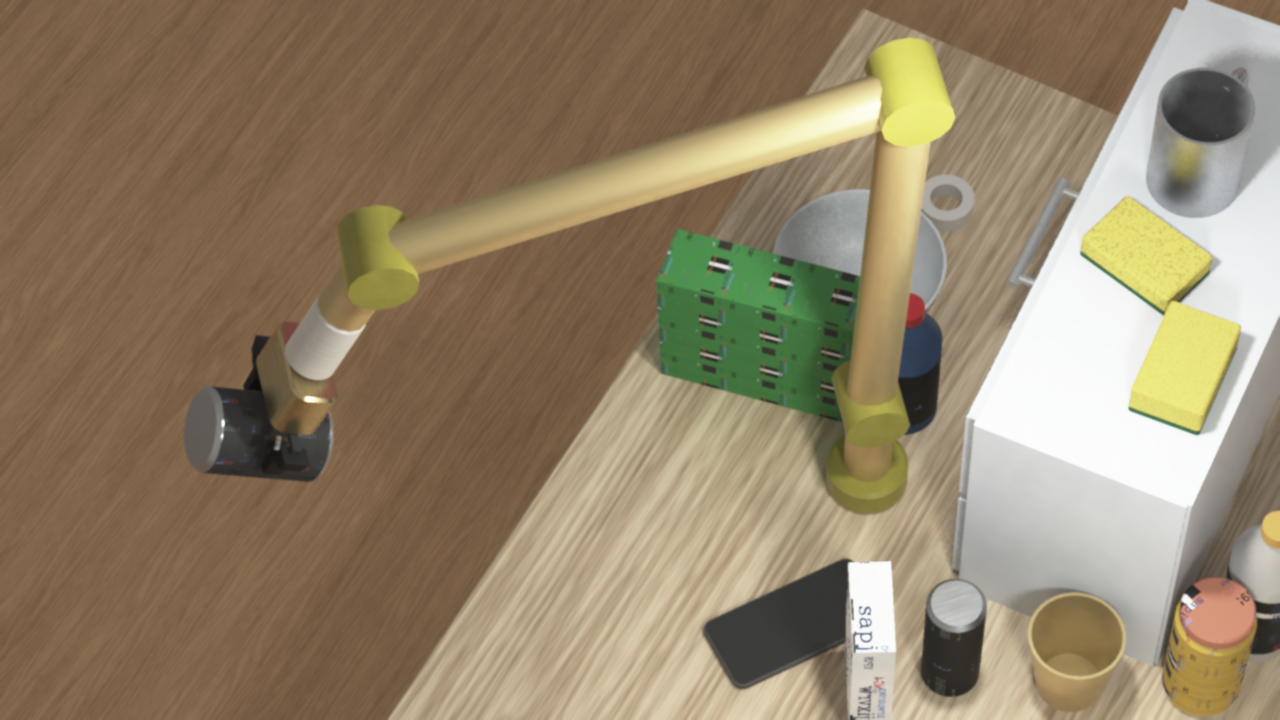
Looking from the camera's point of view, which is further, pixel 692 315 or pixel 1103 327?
pixel 692 315

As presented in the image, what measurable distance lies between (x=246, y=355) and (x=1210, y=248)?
1.65m

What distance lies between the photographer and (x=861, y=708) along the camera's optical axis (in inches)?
114.78

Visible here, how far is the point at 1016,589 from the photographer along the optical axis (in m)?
2.99

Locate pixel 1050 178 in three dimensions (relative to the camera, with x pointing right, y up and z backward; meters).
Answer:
(0.408, 0.181, -3.284)

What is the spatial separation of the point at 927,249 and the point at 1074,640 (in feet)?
1.44

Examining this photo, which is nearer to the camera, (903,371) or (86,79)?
(903,371)

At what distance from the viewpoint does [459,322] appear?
13.834 ft

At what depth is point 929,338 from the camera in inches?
119.17

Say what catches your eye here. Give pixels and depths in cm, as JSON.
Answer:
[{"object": "phone", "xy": [782, 626], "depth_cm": 301.8}, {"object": "sponge", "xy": [1145, 255], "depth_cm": 285.1}]

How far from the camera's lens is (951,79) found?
3354 millimetres

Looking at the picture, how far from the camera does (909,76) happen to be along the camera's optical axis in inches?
101.30

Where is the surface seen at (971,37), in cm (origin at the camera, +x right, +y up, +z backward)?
(44.5, 43.3, -443.2)

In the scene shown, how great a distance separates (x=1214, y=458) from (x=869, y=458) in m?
0.37

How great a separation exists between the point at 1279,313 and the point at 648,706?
2.178ft

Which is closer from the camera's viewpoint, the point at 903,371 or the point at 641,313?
the point at 903,371

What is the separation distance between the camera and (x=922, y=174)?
105.10 inches

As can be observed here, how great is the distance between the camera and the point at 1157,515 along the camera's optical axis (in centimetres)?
277.9
